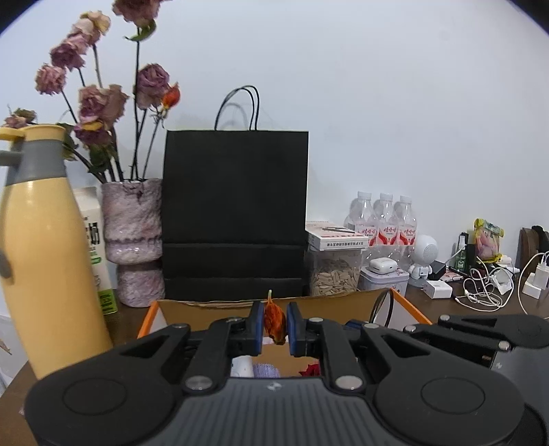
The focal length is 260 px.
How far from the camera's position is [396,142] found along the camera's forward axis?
0.543 m

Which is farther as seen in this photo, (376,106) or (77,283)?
(376,106)

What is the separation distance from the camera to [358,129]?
20.54 inches

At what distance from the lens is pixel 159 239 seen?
0.426 m

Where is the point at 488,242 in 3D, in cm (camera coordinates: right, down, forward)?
(72.6, -1.9, 63.8)

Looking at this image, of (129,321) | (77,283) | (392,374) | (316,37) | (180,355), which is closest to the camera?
(392,374)

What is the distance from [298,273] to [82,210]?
15.82 inches

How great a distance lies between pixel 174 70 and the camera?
42.1 cm

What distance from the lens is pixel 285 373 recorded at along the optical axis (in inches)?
10.95

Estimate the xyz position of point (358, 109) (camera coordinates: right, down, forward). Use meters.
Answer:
(0.195, -0.323, 0.508)

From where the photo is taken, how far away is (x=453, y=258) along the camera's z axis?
653 millimetres

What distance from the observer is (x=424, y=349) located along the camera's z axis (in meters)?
0.069

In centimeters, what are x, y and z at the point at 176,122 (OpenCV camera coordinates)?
(-20.5, -26.3, 45.8)

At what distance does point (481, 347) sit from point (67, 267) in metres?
0.354

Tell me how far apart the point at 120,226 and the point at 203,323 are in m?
0.227

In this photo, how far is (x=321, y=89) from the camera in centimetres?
48.4

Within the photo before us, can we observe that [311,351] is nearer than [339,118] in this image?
Yes

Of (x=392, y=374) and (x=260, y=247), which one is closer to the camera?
(x=392, y=374)

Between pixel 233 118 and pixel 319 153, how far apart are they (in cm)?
20.0

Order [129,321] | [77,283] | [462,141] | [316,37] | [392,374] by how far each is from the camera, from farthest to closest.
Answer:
[462,141]
[316,37]
[129,321]
[77,283]
[392,374]

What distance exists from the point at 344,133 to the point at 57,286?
1.933ft

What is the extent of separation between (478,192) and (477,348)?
0.809m

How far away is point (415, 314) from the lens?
0.282 m
